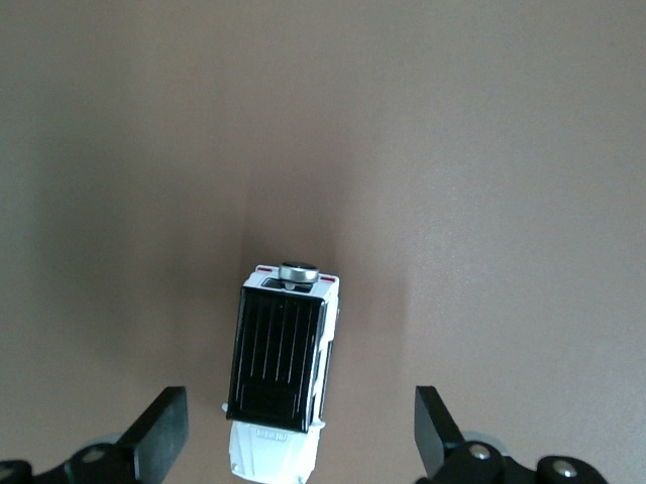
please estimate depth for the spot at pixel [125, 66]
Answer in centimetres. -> Approximately 24.4 centimetres.
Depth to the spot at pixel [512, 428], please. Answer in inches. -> Close to 9.3 inches.
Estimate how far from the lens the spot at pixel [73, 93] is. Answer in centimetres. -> Close to 24.8 centimetres.
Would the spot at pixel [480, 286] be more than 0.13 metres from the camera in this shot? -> yes
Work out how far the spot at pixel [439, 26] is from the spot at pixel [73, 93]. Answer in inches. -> I get 9.1 inches.
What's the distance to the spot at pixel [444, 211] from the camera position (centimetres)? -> The spot at pixel [444, 211] sits about 23.3 centimetres away.
